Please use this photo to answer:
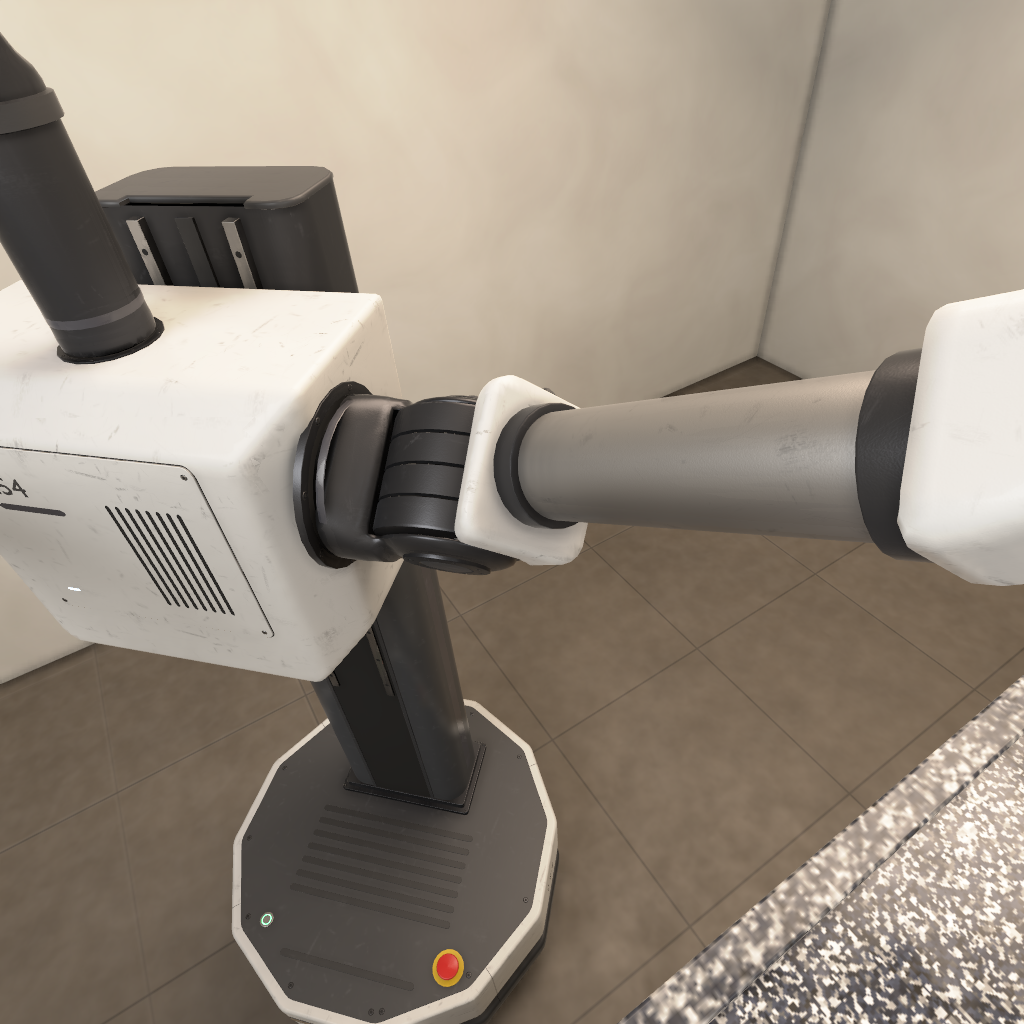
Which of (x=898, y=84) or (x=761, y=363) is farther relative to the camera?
(x=761, y=363)

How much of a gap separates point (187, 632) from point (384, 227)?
1.34 m

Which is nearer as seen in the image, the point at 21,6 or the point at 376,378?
the point at 376,378

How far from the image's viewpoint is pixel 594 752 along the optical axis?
148.0 cm

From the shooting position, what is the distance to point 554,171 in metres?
1.77

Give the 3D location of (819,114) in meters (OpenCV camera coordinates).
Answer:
(1.000, -1.293, 2.107)

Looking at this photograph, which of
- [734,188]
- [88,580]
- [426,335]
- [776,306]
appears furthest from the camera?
[776,306]

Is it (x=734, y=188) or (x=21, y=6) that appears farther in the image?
(x=734, y=188)

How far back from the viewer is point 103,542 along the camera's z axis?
0.47 m

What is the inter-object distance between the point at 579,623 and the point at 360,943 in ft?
3.06

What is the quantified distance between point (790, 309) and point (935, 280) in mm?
550

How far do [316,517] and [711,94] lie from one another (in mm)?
2055

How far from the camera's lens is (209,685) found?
1682 mm

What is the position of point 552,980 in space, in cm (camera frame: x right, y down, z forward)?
(7.3, 84.3, 116.5)

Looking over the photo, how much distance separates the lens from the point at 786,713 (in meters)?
1.52

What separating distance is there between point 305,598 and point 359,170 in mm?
1351

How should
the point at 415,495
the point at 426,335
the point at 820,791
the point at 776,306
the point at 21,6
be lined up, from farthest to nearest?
the point at 776,306
the point at 426,335
the point at 820,791
the point at 21,6
the point at 415,495

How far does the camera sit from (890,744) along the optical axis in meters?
1.45

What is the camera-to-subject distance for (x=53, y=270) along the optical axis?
1.270 feet

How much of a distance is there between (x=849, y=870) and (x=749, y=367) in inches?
98.12

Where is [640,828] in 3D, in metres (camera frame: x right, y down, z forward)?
(0.268, 0.660, 1.350)

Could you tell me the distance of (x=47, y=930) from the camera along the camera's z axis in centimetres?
127.9

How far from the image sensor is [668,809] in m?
1.38
